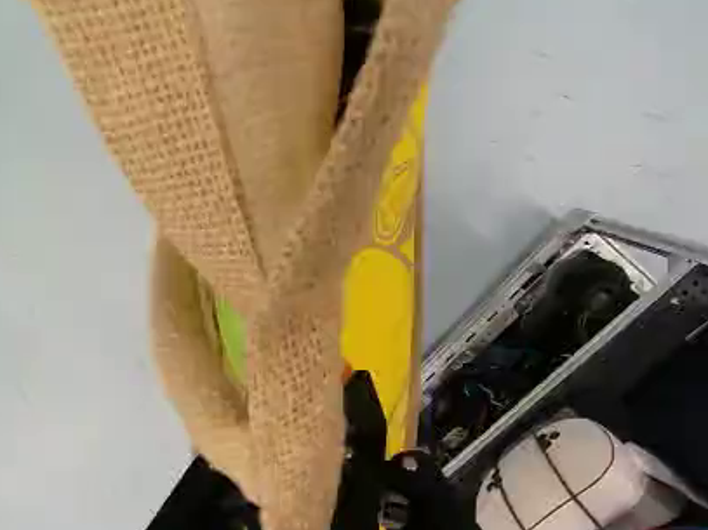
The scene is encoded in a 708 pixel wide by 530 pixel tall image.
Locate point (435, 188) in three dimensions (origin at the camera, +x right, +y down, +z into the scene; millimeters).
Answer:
(137, -130, 739)

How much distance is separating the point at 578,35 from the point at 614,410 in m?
0.554

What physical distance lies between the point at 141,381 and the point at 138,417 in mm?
92

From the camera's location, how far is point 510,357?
71.1 centimetres

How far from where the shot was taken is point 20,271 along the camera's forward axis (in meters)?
0.741

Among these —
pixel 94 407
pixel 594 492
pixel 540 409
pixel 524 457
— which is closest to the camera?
pixel 594 492

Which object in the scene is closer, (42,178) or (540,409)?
(540,409)

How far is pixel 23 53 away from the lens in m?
0.648

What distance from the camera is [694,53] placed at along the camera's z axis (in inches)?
27.50

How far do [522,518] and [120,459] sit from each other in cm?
84.4

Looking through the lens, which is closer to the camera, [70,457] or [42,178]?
[42,178]

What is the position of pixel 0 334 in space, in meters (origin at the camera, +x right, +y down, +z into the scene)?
(-0.724, 0.141, 0.774)

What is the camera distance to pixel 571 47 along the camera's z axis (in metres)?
0.692

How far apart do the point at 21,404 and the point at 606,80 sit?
4.141 ft

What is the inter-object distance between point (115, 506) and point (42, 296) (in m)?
0.526

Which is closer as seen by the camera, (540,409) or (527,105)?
(540,409)

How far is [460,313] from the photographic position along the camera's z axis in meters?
0.803

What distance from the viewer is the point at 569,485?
383mm

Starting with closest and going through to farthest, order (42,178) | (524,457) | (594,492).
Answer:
1. (594,492)
2. (524,457)
3. (42,178)

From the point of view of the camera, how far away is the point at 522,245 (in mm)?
774

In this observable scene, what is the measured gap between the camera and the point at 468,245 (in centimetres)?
77.0

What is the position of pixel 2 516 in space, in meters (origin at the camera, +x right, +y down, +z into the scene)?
(-0.862, 0.620, 0.893)

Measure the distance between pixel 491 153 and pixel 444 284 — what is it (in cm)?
23.5
